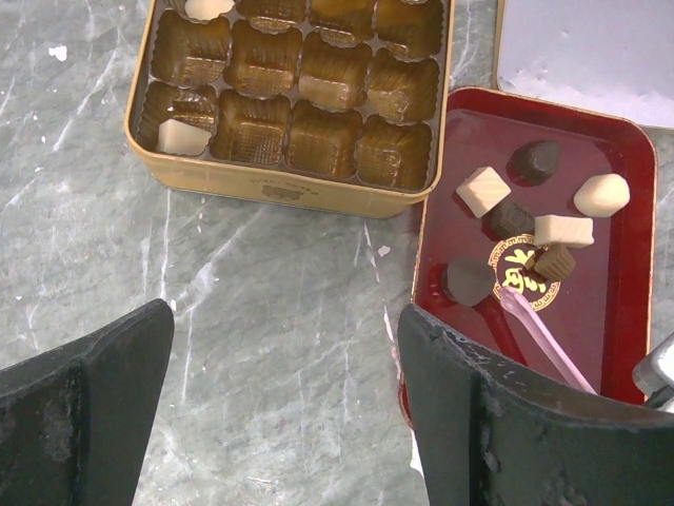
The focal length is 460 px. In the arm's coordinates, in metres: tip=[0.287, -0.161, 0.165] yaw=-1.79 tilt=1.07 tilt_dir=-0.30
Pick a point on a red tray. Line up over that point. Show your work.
Red tray: pixel (641, 264)
Where the gripper would land: (256, 323)
Offset right in the picture ≈ 0.266 m
Offset up in the picture ≈ 0.045 m
Picture right, in the arm's axes = (cos(yaw), sin(yaw)) = (cos(-1.79), sin(-1.79)) = (-0.217, -0.976)
Picture up, in the arm's axes = (-sin(yaw), cos(yaw)) = (0.976, -0.217)
Move = offset right * picture right + offset up * picture up = 0.266 * (-0.217, -0.976) + 0.045 * (0.976, -0.217) = (-0.014, -0.269) m
Target = tip + move = (0.287, -0.161) + (-0.014, -0.269) = (0.273, -0.430) m
Distance to move = sqrt((-0.014)^2 + (-0.269)^2) = 0.269 m
Lined up already (within 0.02 m)? 0.269 >= 0.02, so no
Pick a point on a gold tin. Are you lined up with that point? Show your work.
Gold tin: pixel (278, 190)
Where the gripper would land: (256, 323)
Offset right in the picture ≈ 0.009 m
Offset up in the picture ≈ 0.080 m
Picture right, in the arm's axes = (cos(yaw), sin(yaw)) = (cos(-1.79), sin(-1.79)) = (-0.217, -0.976)
Picture up, in the arm's axes = (-sin(yaw), cos(yaw)) = (0.976, -0.217)
Move = offset right * picture right + offset up * picture up = 0.009 * (-0.217, -0.976) + 0.080 * (0.976, -0.217) = (0.076, -0.026) m
Target = tip + move = (0.287, -0.161) + (0.076, -0.026) = (0.363, -0.187) m
Distance to move = sqrt(0.076^2 + (-0.026)^2) = 0.080 m
Lined up (within 0.02 m)? 0.080 >= 0.02, so no
